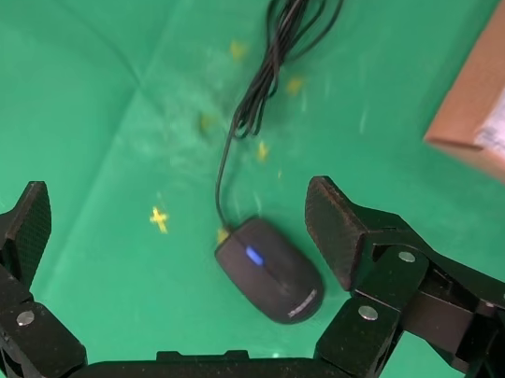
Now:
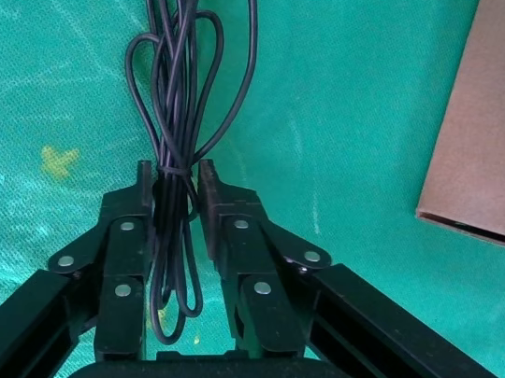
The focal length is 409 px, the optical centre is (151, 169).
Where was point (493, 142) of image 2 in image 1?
[475, 93]
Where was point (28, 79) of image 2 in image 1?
[236, 4]
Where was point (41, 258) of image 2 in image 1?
[217, 99]
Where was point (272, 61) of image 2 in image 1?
[360, 23]
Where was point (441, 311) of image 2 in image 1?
[427, 206]
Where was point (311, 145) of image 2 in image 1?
[371, 76]
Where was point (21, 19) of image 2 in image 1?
out of view
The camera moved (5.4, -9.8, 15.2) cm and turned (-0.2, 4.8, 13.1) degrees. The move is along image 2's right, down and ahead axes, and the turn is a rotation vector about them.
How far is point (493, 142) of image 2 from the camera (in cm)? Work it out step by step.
In image 1: (475, 93)
Lens distortion: small
With the camera's turn undone = (475, 93) rotated by (0.2, -4.8, -13.1) degrees = (399, 32)
Disparity in y = 32 - 142 = -110 px
Pixels from centre = 32 - 169 = -137 px
Depth = (focal length * move down - pixels from centre * move ahead) / disparity = (409 * (-9.8) - (-137) * 15.2) / (-110) = (-4008.2 - (-2082.4)) / (-110) = -1925.8 / (-110) = 17.5 cm
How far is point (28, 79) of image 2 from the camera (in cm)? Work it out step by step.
In image 1: (236, 4)
Lens distortion: small
With the camera's turn undone = (236, 4) rotated by (0.2, -4.8, -13.1) degrees = (162, -7)
Disparity in x = 162 - 28 = 134 px
Pixels from centre = 162 - 151 = 11 px
Depth = (focal length * move right - pixels from centre * move ahead) / disparity = (409 * 5.4 - 11 * 15.2) / 134 = (2208.6 - 167.2) / 134 = 2041.4 / 134 = 15.2 cm
